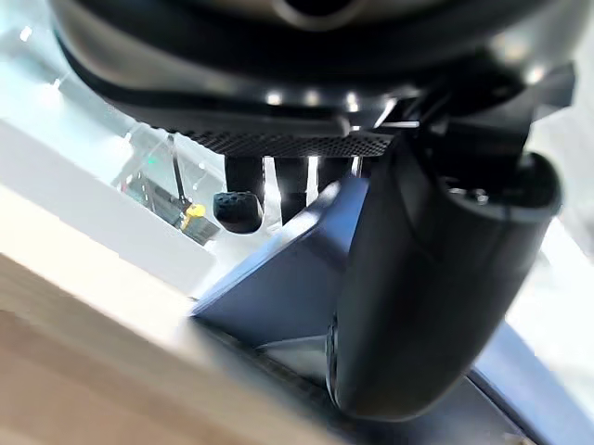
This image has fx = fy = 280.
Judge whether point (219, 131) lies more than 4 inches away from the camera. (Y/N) N.
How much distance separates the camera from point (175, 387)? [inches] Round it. 4 inches.
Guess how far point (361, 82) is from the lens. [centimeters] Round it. 4 centimeters.
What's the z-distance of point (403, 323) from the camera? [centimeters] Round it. 6 centimeters.
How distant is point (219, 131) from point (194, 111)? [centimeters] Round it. 1 centimeter.
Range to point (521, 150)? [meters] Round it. 0.05 meters.
